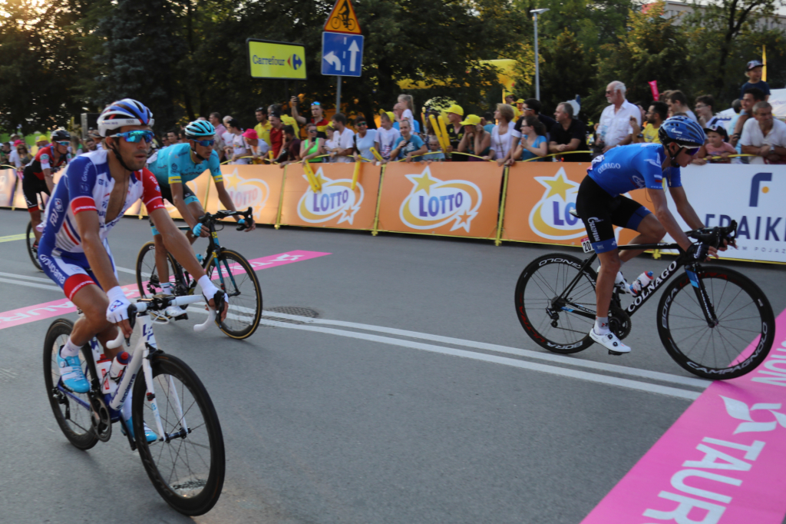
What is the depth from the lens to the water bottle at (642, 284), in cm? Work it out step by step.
Opposite edges: (652, 271), (631, 293)
Actual size across the line of sight ≈ 22.7 cm
Size in pixels = sqrt((652 - 631)^2 + (293 - 271)^2) = 30 px
Focal length ≈ 660 px
Distance = focal length * actual size / size in pixels = 660 * 22.7 / 30 = 499.4 cm
